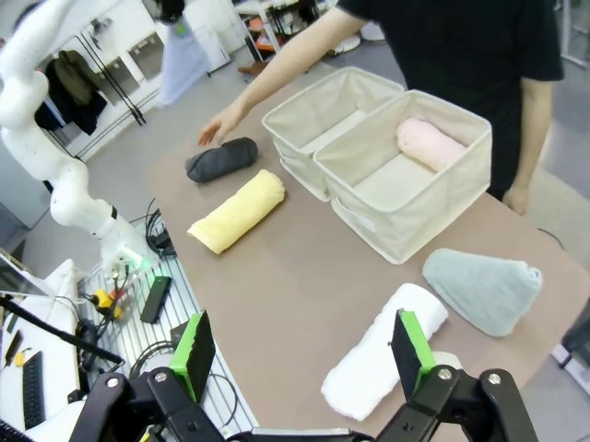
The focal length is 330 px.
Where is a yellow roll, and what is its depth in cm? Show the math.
Position in the image: (239, 210)
Edges: (202, 242), (280, 180)
Apparent size = sqrt((280 - 202)^2 + (242 - 180)^2) = 100 px
True size: about 21.7 cm
Distance = focal length * true size / apparent size = 330 * 21.7 / 100 = 71.6 cm
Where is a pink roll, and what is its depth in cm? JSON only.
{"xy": [431, 143], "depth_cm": 61.4}
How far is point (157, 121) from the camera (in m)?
3.603
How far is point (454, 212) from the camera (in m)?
0.567
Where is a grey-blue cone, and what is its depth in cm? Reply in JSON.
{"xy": [484, 287], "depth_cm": 37.3}
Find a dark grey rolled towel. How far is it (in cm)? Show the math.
Position in the image: (221, 157)
Edges: (186, 174), (257, 147)
Apparent size = sqrt((257 - 186)^2 + (174 - 147)^2) = 76 px
True size: about 21.2 cm
Distance = focal length * true size / apparent size = 330 * 21.2 / 76 = 92.1 cm
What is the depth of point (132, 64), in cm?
351.0
